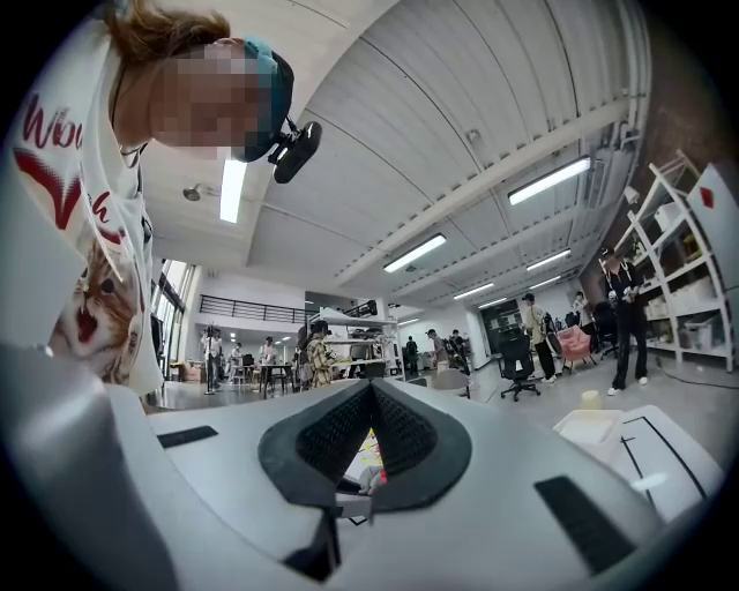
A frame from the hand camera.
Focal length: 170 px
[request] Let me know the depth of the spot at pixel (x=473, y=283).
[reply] It's roughly 5.11 m from the lens.
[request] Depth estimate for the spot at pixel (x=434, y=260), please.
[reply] The spot at pixel (x=434, y=260) sits about 3.78 m away.
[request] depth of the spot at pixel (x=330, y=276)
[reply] Looks like 3.99 m.
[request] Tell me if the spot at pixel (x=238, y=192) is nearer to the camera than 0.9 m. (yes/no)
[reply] no
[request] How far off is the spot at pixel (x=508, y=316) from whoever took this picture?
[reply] Roughly 4.66 m from the viewpoint.
